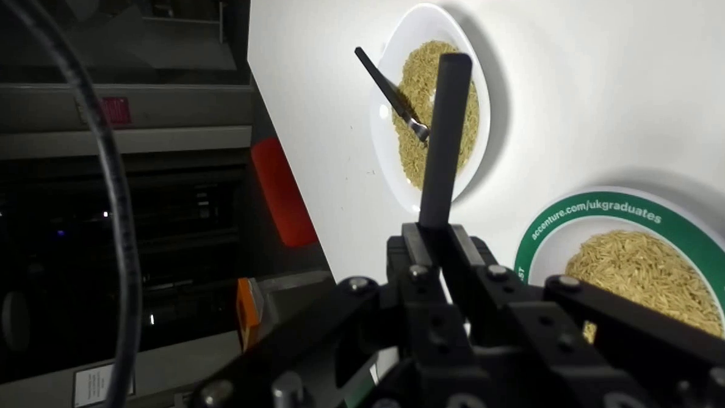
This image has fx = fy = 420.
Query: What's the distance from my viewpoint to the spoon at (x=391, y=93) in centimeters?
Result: 52.2 centimeters
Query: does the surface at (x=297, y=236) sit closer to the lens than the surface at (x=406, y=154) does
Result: no
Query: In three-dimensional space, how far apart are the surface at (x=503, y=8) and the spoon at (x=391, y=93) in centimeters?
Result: 16.9 centimeters
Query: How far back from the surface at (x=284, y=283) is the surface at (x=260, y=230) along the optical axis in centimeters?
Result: 235.0 centimeters
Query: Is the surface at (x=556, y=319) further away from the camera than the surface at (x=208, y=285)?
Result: no
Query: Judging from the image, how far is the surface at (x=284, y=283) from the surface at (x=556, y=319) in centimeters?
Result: 264.8 centimeters
